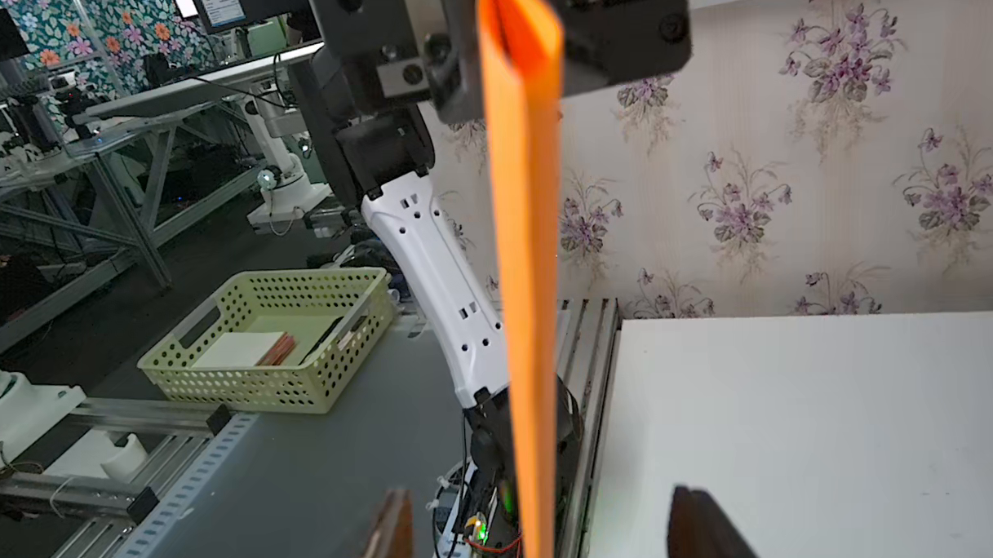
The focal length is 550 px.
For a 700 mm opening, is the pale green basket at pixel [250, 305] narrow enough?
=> Yes
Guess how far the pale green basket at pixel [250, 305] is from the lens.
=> 92.8 cm
